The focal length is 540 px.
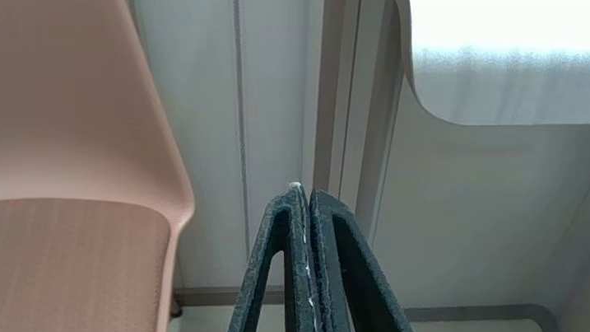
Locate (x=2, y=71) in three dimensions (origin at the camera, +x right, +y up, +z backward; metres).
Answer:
(-0.305, 0.098, -0.548)

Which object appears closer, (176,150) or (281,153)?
(176,150)

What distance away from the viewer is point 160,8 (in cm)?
69.1

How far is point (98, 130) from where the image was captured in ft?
1.984

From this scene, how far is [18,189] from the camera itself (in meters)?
0.617

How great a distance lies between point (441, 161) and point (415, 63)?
54.9 centimetres

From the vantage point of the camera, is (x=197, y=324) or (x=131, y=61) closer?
(x=131, y=61)

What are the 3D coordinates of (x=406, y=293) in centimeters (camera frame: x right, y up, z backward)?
(21.7, -25.1, -103.9)

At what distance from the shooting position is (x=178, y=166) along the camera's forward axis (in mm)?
618

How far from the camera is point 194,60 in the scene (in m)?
0.745

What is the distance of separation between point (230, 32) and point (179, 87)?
0.374 ft

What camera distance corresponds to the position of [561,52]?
28.2 cm

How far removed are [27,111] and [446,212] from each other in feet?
2.077

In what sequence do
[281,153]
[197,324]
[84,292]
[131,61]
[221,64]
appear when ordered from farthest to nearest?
[197,324] → [281,153] → [221,64] → [131,61] → [84,292]

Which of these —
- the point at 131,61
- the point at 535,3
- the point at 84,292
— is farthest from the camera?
the point at 131,61

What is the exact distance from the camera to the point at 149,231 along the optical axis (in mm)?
579

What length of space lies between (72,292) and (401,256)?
619 mm

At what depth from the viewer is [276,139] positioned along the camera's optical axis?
848 millimetres

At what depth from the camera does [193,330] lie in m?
1.076

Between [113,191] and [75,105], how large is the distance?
0.374 ft

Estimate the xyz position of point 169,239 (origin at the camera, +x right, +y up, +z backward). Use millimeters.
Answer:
(-141, -82, -583)

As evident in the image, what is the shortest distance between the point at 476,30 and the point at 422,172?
0.553 meters

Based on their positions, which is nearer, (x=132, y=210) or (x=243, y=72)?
(x=132, y=210)
